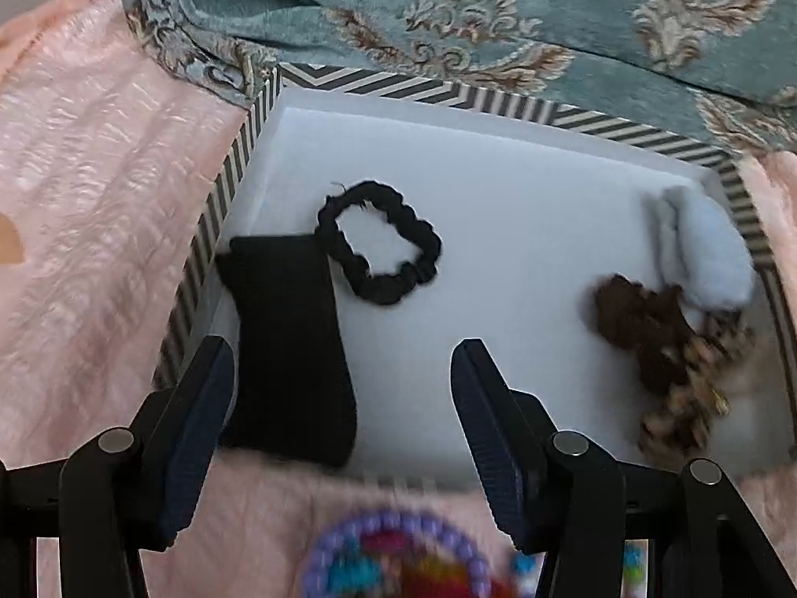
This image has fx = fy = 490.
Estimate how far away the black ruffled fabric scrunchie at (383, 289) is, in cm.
24.1
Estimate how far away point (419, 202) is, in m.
0.27
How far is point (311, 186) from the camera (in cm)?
27.6
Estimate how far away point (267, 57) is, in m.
0.35
